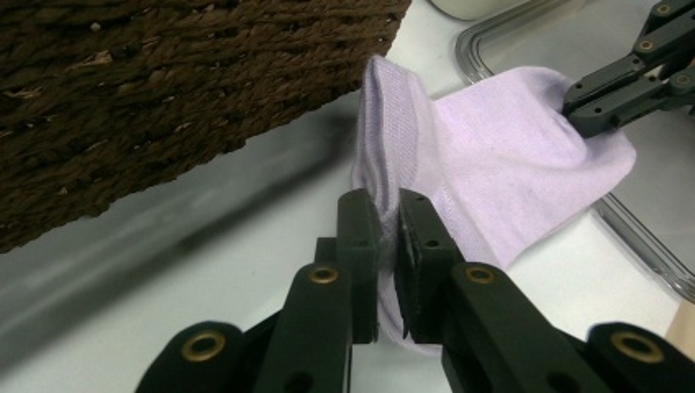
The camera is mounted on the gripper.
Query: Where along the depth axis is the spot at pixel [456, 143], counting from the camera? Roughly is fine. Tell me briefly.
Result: Roughly 7 in from the viewpoint.
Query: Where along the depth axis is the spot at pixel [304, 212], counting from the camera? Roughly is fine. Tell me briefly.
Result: Roughly 6 in from the viewpoint.
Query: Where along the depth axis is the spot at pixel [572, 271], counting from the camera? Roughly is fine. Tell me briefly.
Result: Roughly 7 in from the viewpoint.
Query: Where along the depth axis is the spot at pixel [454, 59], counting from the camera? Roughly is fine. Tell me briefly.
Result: Roughly 8 in from the viewpoint.
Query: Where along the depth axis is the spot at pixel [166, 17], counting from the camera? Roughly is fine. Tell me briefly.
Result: Roughly 3 in from the viewpoint.
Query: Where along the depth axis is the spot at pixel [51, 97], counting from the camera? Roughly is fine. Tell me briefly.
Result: Roughly 3 in from the viewpoint.
